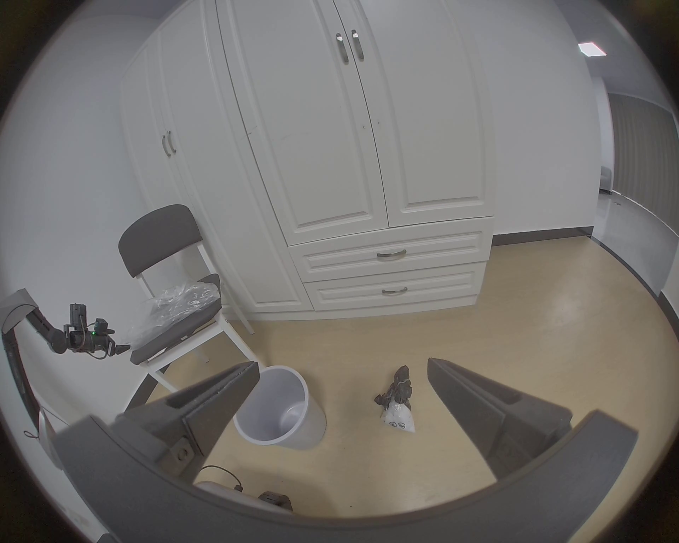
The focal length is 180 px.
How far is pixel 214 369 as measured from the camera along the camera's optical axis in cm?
79.5

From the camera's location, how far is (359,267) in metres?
0.728

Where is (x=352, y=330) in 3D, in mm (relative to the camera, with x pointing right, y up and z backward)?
(61, -278, -856)

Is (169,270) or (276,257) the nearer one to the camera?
(276,257)

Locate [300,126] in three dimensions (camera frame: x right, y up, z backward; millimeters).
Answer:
(-121, 450, -470)

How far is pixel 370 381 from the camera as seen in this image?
619mm

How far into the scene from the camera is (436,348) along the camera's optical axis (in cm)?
65.8

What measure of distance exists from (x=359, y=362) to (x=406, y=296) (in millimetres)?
348

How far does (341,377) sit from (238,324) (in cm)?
79.6

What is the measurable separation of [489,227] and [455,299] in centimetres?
35.8

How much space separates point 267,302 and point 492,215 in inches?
42.76

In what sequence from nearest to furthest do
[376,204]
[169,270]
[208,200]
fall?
1. [376,204]
2. [208,200]
3. [169,270]

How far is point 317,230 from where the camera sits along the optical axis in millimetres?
665

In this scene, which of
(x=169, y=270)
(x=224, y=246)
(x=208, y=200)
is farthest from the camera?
(x=169, y=270)

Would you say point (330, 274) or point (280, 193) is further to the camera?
point (330, 274)

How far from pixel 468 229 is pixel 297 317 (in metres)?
0.900

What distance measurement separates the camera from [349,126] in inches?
17.95

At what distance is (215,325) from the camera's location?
0.505 metres

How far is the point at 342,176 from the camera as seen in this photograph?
548 millimetres

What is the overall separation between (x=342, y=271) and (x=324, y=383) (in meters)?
0.457

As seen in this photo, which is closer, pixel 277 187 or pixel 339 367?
pixel 277 187

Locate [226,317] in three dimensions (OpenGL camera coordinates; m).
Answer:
(-0.784, -0.315, -1.132)

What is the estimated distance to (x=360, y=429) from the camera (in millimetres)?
481
